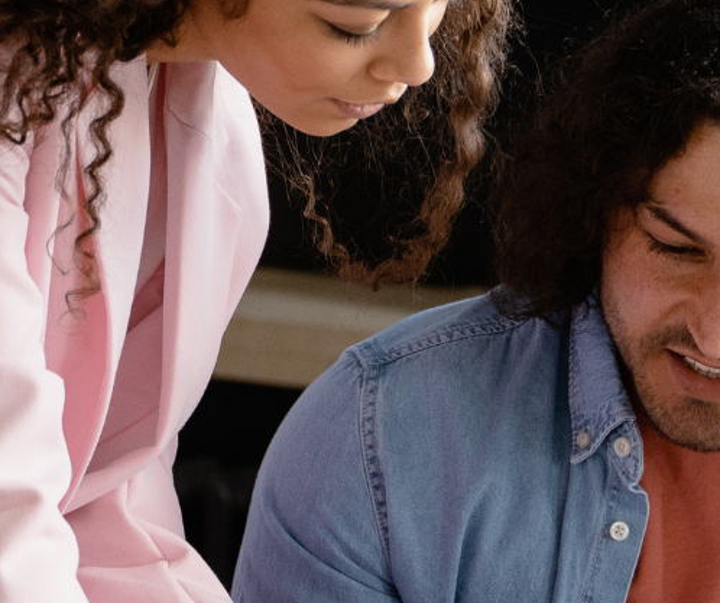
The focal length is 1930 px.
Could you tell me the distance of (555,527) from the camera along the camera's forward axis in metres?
1.56

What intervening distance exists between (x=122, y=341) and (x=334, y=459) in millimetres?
439

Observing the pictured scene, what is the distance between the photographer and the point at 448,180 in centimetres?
134

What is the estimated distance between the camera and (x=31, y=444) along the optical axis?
3.05 ft

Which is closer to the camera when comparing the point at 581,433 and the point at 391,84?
the point at 391,84

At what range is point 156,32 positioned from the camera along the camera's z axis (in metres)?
1.03

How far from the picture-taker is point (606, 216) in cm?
163

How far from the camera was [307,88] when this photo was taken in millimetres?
1046

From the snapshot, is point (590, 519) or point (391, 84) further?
point (590, 519)

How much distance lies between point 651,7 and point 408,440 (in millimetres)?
444

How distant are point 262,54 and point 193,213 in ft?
0.64

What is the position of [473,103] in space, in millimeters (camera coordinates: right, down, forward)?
(77, -135, 1333)

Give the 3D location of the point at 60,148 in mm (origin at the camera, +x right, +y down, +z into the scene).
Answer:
(-163, -83, 1043)

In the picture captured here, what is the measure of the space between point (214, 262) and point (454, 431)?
40cm

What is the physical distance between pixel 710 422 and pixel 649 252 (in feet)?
0.48

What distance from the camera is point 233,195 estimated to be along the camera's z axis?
4.14ft

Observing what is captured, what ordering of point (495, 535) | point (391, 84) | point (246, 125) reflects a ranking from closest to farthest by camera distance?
point (391, 84), point (246, 125), point (495, 535)

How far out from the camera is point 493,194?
181 cm

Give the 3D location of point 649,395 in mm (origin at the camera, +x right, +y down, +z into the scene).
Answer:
(236, 77, 1601)

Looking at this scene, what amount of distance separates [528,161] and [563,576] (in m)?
0.40

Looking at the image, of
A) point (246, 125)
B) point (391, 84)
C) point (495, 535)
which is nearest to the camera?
point (391, 84)

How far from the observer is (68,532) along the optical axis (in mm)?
933
